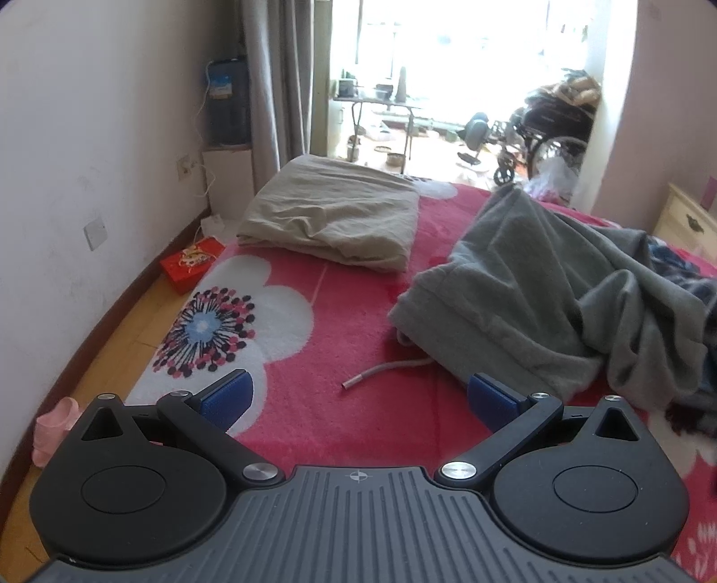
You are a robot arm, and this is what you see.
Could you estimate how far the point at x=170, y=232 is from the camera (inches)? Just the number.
50.9
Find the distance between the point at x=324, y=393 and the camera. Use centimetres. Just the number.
25.9
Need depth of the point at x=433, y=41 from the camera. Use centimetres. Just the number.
233.3
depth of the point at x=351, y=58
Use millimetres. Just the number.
2077
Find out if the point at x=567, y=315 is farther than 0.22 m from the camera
Yes
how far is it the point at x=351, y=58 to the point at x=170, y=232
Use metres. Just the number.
1.857
